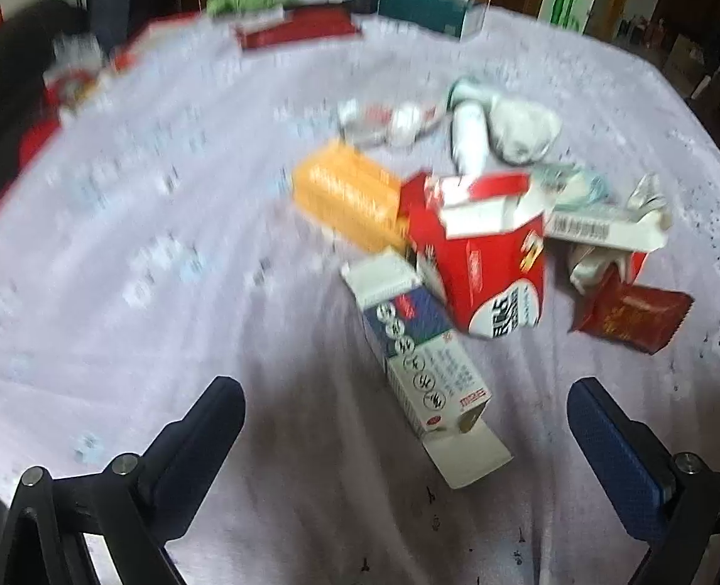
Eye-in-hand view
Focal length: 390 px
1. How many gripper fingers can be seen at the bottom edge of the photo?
Two
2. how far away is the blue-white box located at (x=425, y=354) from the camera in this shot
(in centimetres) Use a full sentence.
Along the camera's viewing axis, the blue-white box located at (x=425, y=354) is 17.6 centimeters out.
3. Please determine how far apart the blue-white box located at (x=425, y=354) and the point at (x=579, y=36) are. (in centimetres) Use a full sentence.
In the real scene, the blue-white box located at (x=425, y=354) and the point at (x=579, y=36) are separated by 76.0 centimeters, point to point.
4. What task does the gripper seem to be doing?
It seems to be reaching to pick up a small box from a cluttered table.
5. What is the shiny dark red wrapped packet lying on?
A pale purple patterned tablecloth
